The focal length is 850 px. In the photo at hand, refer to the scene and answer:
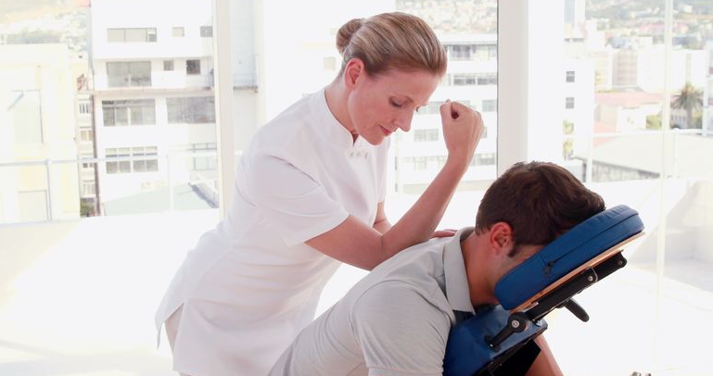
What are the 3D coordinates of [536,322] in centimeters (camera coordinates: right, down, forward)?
(27, 21, 128)

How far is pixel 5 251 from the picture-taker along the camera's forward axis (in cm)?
346

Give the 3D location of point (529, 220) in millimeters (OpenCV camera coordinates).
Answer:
(260, 49, 1269)

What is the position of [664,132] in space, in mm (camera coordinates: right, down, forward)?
(1269, -227, 3497)

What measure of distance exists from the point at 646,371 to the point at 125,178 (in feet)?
7.38

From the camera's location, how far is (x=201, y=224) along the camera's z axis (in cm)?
361

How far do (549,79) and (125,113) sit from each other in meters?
1.57

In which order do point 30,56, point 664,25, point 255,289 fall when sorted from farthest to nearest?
point 664,25 → point 30,56 → point 255,289

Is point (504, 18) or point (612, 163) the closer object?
point (504, 18)

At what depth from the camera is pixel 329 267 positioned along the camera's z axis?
65.9 inches

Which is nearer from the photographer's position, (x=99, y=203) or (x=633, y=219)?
(x=633, y=219)

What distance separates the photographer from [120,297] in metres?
3.74

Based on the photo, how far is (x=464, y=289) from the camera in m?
1.34

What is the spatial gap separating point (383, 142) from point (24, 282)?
2.50 meters

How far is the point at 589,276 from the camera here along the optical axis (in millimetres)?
1174

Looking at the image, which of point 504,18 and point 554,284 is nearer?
point 554,284

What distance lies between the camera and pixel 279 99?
304 cm

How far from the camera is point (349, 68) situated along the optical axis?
1446 millimetres

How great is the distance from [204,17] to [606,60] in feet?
5.62

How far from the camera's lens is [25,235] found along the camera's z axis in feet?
11.3

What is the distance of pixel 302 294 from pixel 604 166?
7.72 ft

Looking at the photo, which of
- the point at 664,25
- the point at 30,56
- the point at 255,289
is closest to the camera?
the point at 255,289

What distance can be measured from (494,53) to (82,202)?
1.65m
